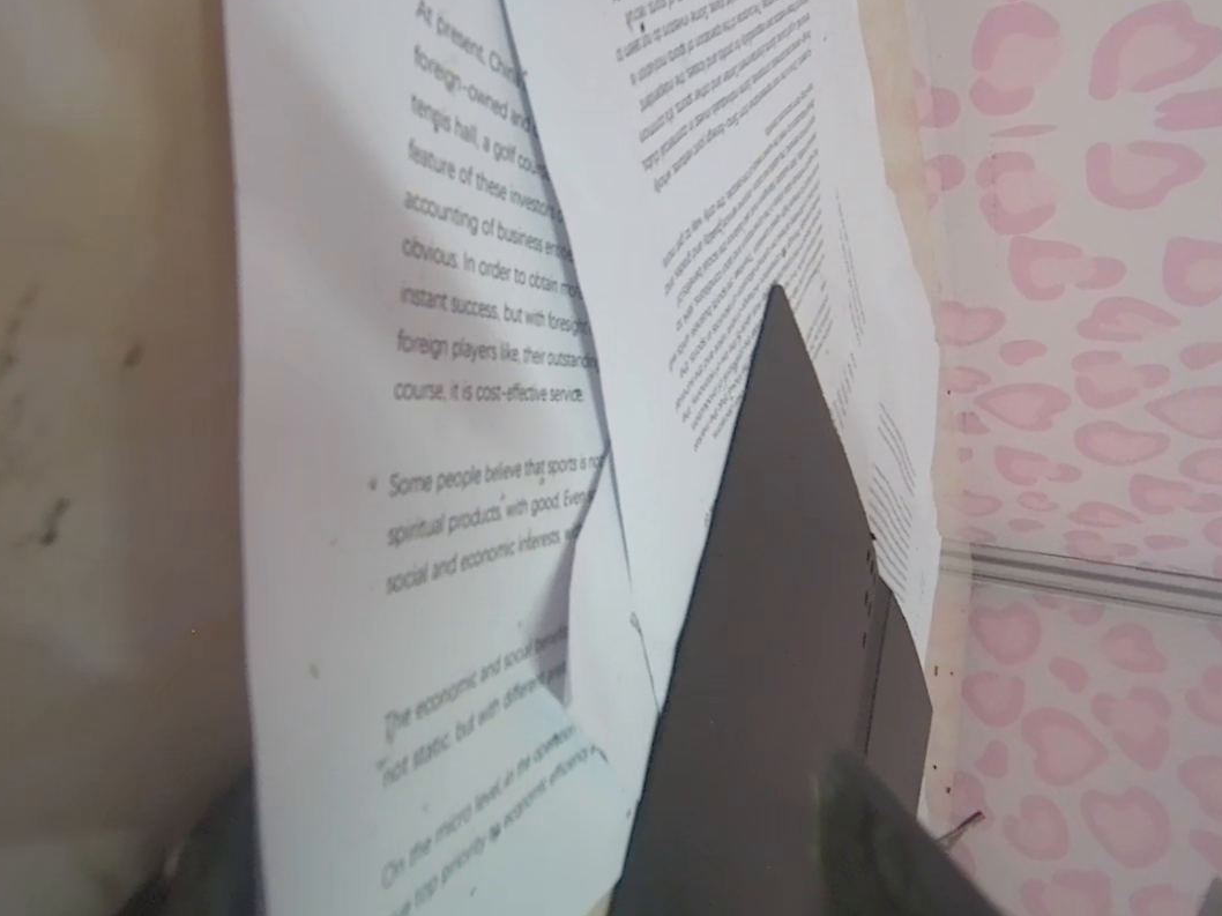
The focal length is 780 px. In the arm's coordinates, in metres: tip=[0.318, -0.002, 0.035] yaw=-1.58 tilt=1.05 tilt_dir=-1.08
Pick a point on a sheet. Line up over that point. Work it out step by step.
Sheet: pixel (445, 807)
Spot straight below the gripper: (367, 733)
Error right in the image ~ 0.017 m
Error up in the image ~ -0.018 m
Image right, in the arm's axes = (cos(yaw), sin(yaw)) = (cos(-1.58), sin(-1.58)) = (-0.009, -1.000)
Image up, in the arm's axes = (-sin(yaw), cos(yaw)) = (1.000, -0.009)
Move = error right * image right + error up * image up = 0.017 * (-0.009, -1.000) + (-0.018) * (1.000, -0.009) = (-0.018, -0.017) m
Goal = tip + move = (0.318, -0.002) + (-0.018, -0.017) = (0.300, -0.019) m
Length of the move = sqrt((-0.018)**2 + (-0.017)**2) = 0.025 m
Lined up to begin with (within 0.02 m)? 0.025 >= 0.02, so no
